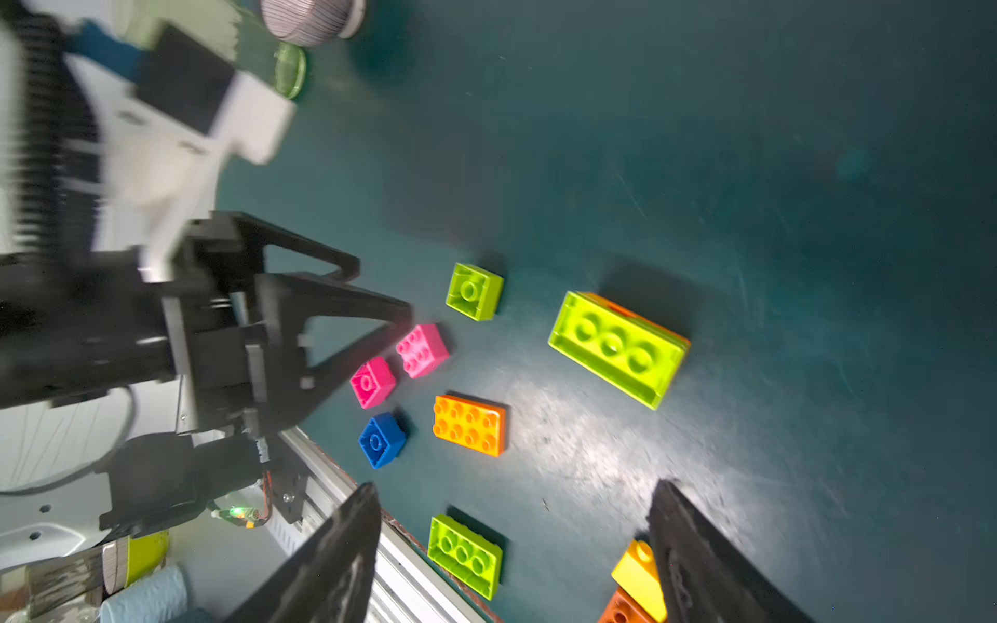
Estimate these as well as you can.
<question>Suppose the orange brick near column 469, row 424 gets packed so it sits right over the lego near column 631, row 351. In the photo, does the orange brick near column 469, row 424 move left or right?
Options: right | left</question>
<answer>right</answer>
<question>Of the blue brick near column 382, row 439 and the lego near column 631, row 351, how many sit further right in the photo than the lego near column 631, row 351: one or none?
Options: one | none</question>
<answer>none</answer>
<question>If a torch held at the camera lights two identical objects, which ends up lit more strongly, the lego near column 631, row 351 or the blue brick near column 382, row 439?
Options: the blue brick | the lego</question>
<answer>the lego</answer>
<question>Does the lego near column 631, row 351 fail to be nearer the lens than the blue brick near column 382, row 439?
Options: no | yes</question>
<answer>no</answer>
